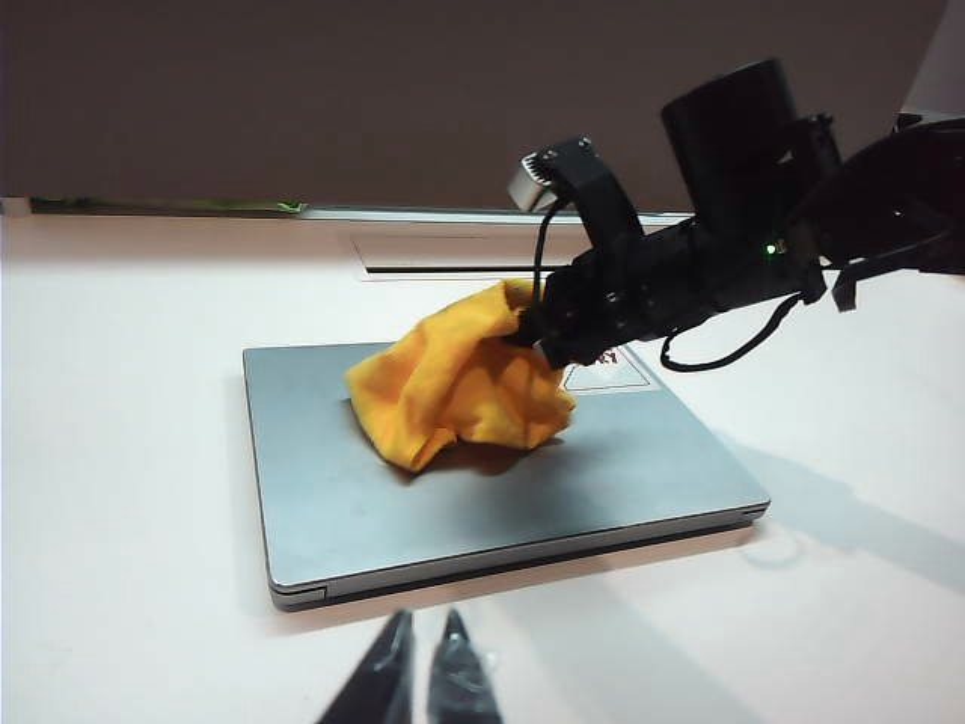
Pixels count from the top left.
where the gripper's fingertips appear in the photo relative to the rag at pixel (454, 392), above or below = Below.
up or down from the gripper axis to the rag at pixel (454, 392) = Down.
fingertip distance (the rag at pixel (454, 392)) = 340 millimeters.
